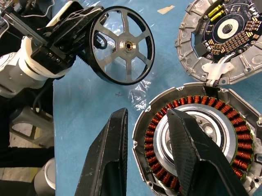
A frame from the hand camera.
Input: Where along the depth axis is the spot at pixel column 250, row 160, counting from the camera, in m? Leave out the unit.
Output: 0.10
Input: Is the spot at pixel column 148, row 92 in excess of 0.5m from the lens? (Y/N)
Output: N
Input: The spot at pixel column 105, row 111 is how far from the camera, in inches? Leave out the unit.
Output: 9
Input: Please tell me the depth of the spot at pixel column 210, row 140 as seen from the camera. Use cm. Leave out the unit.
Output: 7
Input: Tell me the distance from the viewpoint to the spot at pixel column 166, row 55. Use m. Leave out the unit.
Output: 0.23
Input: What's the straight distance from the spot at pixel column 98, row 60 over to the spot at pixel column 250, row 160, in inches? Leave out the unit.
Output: 5
